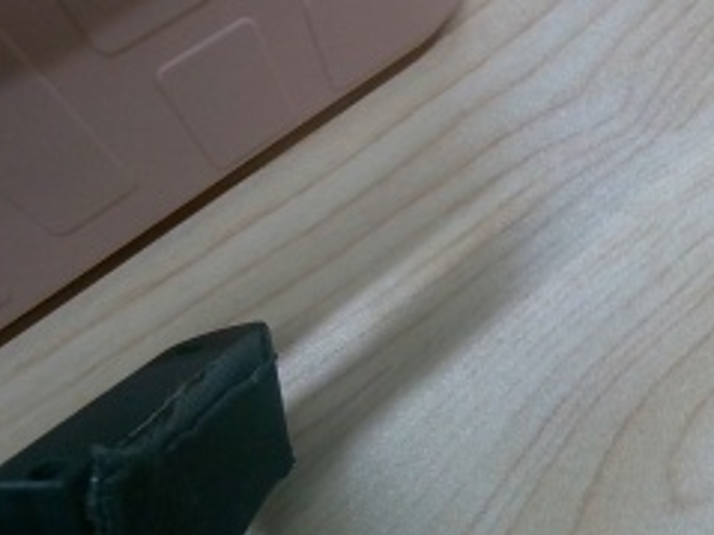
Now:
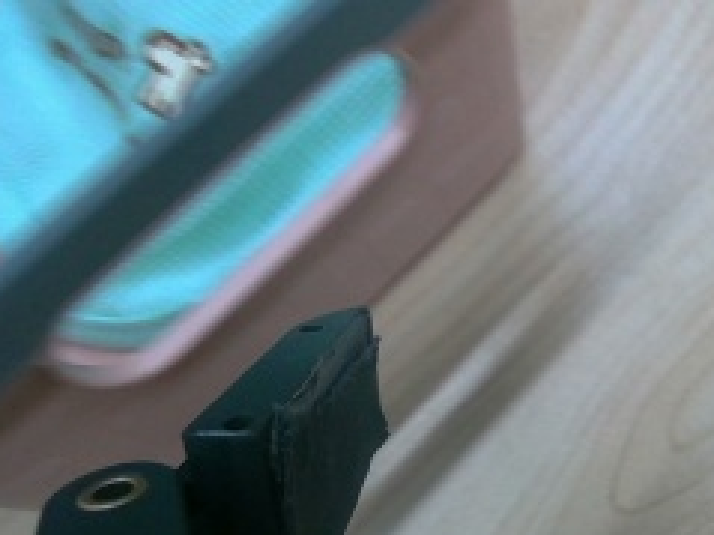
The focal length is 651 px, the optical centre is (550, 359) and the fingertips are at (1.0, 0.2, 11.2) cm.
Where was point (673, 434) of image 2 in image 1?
[674, 478]
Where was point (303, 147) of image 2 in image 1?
out of view
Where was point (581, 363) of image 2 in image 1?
[522, 341]
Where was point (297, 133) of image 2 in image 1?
out of view
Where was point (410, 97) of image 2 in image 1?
out of view
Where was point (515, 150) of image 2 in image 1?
[453, 11]
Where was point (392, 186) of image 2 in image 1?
out of view
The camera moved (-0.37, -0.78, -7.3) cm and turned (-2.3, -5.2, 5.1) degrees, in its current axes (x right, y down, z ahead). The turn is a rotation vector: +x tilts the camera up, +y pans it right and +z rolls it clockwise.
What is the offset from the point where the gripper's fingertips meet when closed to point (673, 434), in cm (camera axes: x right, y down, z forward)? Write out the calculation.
In image 1: (674, 478)
Lens distortion: small
Corrected for the turn = (674, 478) rotated by (2.3, 5.2, -5.1) degrees = (745, 439)
Shift in x = 745 - 673 = 72 px
Pixels from centre = 745 - 550 = 195 px
Depth = (focal length × move right - pixels from centre × move ahead) / shift = (651 × (-0.37) - 195 × (-7.3)) / 72 = (-240.87 - (-1423.5)) / 72 = 1182.63 / 72 = 16.4 cm
Right of the camera = (x - centre x) × depth / focal length = (673 - 550) × 16.4 / 651 = 3.1 cm
Down from the camera = (y - centre y) × depth / focal length = (434 - 359) × 16.4 / 651 = 1.9 cm
Offset = (right, down, depth) - fingertips = (3.1, 1.9, 16.4) - (1.0, 0.2, 11.2) = (2.1, 1.7, 5.2) cm
Between the fingers? no
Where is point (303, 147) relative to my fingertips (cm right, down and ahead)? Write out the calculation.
In image 1: out of view, so can't triangulate
Depth by eye ≈ 17.6 cm
Right of the camera = (x - centre x) × depth / focal length = (303 - 550) × 17.6 / 651 = -6.7 cm
Down from the camera = (y - centre y) × depth / focal length = (147 - 359) × 17.6 / 651 = -5.7 cm
Offset = (right, down, depth) - fingertips = (-6.7, -5.7, 17.6) - (1.0, 0.2, 11.2) = (-7.7, -5.9, 6.4) cm
Between the fingers? no
